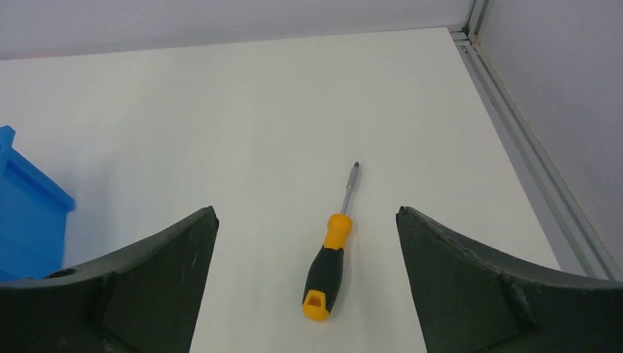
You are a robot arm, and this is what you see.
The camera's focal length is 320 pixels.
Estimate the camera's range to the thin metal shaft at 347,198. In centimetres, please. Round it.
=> 37 cm
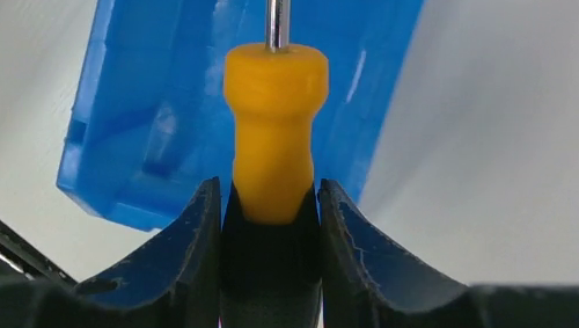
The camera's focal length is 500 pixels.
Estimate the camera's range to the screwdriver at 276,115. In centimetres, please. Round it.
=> 12 cm
